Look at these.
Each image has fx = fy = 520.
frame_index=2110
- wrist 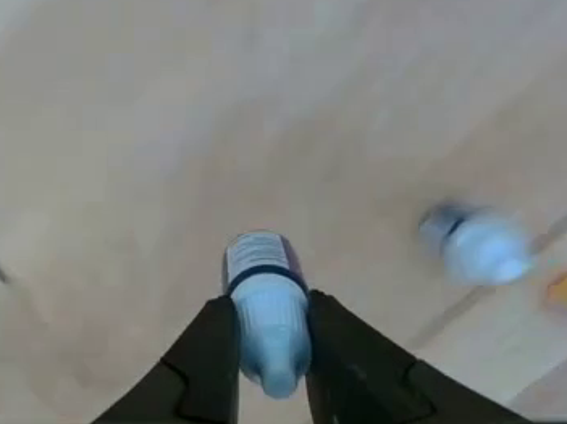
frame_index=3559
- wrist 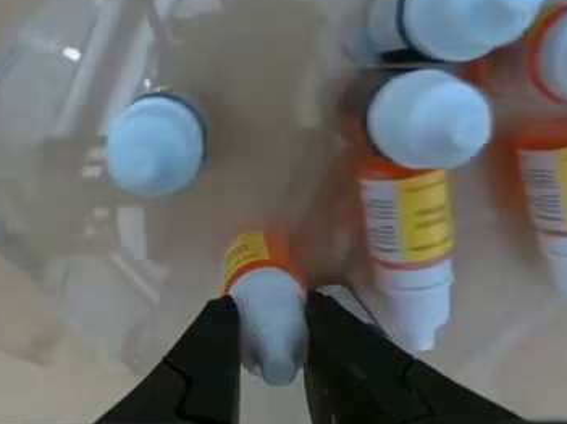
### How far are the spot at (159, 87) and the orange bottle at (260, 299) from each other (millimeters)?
57 mm.

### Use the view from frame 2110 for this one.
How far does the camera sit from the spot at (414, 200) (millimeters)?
197 mm.

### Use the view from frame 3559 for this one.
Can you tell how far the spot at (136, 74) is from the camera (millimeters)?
120 mm.

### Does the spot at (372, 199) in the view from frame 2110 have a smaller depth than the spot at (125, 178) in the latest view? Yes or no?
No.

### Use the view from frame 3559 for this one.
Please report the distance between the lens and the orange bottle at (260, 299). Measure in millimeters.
99 mm.

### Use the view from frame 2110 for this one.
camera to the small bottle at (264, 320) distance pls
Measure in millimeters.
94 mm.

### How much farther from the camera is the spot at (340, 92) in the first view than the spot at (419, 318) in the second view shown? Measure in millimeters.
60 mm.

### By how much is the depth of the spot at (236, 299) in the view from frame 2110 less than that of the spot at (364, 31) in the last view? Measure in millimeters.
22 mm.

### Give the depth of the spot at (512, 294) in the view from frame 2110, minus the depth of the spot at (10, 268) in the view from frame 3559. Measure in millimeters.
81 mm.

